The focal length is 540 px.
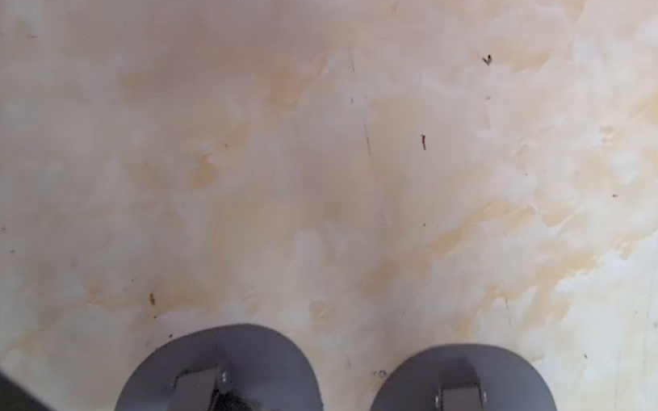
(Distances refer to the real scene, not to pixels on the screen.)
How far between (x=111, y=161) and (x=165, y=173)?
2.4 centimetres

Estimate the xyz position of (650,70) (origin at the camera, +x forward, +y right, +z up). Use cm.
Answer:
(22.8, 15.3, 6.0)

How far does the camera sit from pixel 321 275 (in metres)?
0.253

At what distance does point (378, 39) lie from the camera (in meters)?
0.255

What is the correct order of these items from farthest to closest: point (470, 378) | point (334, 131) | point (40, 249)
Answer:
point (40, 249) > point (334, 131) > point (470, 378)

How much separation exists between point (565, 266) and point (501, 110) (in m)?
0.073

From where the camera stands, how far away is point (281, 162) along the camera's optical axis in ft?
0.853

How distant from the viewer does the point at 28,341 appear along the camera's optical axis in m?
0.275

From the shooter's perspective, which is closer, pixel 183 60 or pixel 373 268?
pixel 373 268

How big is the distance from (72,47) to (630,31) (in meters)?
0.259

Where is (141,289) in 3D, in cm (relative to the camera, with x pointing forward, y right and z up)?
(26.8, -7.3, -3.1)

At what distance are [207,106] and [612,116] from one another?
7.37 inches

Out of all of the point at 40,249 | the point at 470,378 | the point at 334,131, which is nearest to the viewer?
the point at 470,378

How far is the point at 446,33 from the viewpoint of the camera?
249 mm

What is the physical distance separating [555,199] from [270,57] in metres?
0.145

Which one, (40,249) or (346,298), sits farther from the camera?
(40,249)

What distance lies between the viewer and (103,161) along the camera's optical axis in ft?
0.902

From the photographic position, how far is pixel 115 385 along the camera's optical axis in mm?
267

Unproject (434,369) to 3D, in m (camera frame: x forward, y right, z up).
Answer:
(0.238, 0.047, -0.065)

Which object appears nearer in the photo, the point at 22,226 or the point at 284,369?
the point at 284,369

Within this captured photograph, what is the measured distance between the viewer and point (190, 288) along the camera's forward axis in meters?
0.264

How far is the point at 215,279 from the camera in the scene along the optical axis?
0.262 meters

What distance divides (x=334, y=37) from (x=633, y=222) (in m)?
0.161
